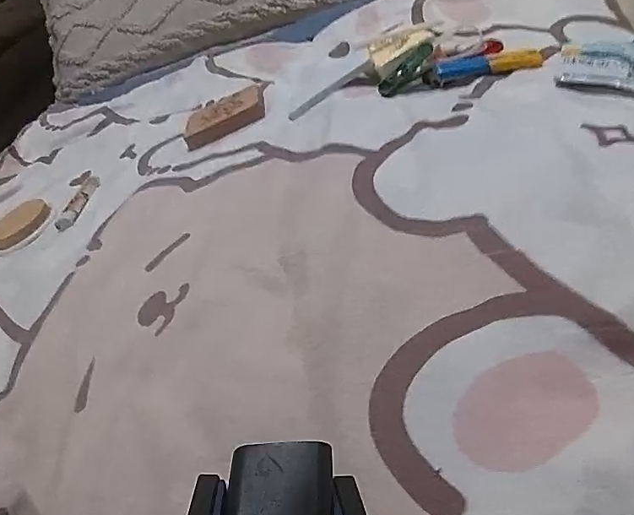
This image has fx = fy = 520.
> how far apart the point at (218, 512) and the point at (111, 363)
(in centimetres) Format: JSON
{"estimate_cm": 17.1}
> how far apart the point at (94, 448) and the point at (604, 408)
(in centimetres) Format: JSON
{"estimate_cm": 19.9}
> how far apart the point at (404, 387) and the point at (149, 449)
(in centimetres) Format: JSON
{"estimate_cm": 10.3}
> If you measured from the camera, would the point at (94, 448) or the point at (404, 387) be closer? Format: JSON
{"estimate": "point at (404, 387)"}
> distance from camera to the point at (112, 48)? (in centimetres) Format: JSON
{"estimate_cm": 77.0}
